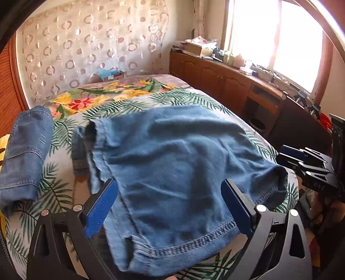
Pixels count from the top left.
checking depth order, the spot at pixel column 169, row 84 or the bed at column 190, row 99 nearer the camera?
bed at column 190, row 99
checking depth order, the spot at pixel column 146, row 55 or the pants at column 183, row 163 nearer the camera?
pants at column 183, row 163
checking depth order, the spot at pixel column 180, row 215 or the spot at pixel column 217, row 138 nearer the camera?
spot at pixel column 180, row 215
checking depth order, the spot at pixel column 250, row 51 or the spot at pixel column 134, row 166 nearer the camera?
spot at pixel column 134, row 166
